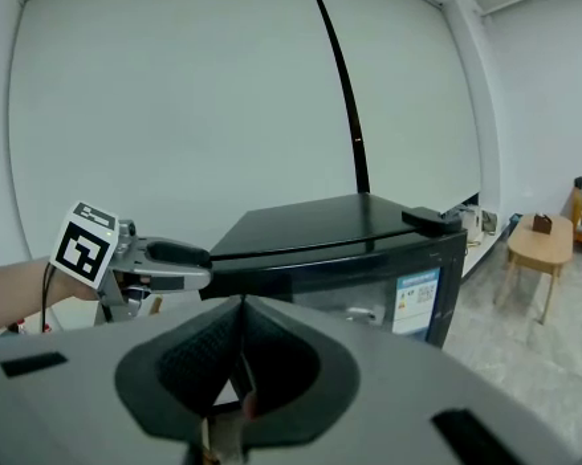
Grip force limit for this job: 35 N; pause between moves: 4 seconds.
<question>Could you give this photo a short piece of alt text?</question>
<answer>A gripper's-eye view of a small black fridge in a white room, with a second gripper reaching in from the left.</answer>
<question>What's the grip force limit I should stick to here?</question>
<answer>35 N</answer>
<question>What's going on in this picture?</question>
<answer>A person's arm at the left holds a gripper with a black-and-white marker beside a dark appliance, while another gripper's jaws fill the foreground and a small wooden table stands in the background.</answer>
<question>How far is the fridge at 346,239 from me, looking through this camera in inches?</question>
<answer>12.1 in.</answer>
<question>For the point at 72,290 and the point at 350,39, whose distance to the camera is larger?</question>
<answer>The point at 350,39.</answer>
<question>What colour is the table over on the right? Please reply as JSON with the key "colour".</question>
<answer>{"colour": "light brown"}</answer>
<question>Give me the direct distance from the point at 170,245 to the fridge at 346,239. I need it in inches.</question>
<answer>10.5 in.</answer>
